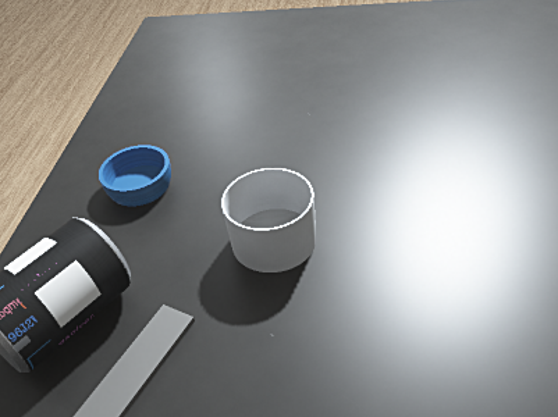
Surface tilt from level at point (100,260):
53°
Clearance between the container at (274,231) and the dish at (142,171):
93mm
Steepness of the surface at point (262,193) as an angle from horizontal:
89°
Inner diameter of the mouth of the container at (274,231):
74mm
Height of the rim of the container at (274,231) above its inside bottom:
47mm
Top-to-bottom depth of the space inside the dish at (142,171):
21mm
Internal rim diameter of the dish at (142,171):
64mm
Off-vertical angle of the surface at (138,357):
90°
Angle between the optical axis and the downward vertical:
47°
